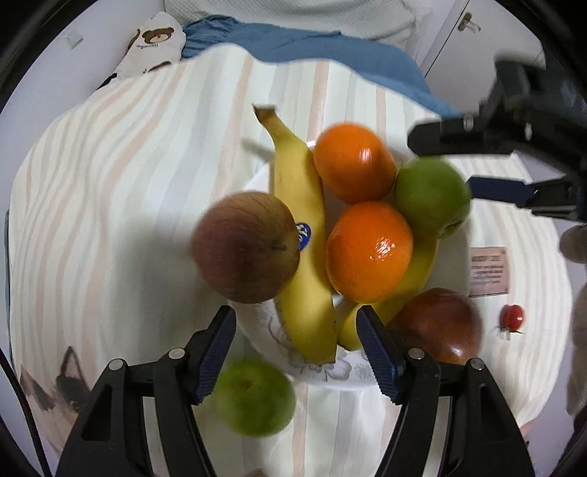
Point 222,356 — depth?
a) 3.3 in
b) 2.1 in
a
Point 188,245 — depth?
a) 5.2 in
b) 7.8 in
a
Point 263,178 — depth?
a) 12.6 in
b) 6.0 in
b
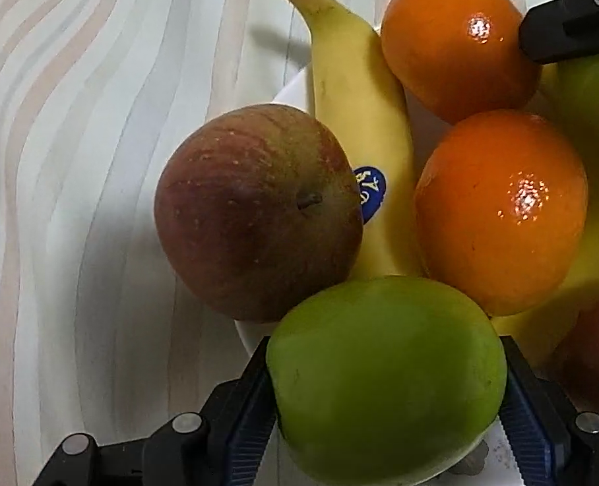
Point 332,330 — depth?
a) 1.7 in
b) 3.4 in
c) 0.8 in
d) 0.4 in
b
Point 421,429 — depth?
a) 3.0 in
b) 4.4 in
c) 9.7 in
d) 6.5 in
a
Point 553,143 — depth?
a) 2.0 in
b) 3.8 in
b
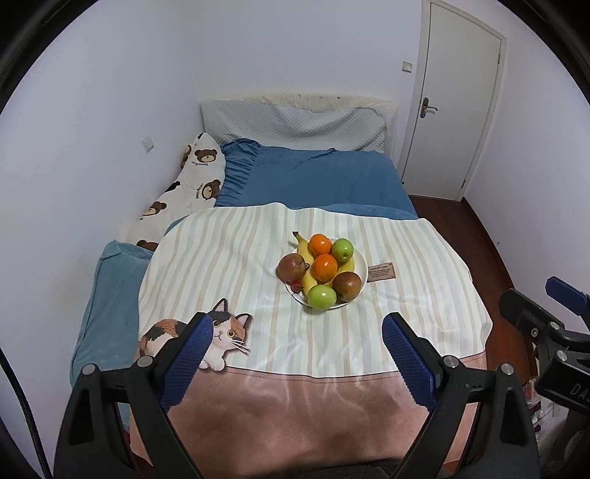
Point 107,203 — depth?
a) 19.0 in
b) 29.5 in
b
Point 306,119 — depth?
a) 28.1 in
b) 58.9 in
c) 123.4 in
b
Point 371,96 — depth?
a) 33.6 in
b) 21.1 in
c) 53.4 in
c
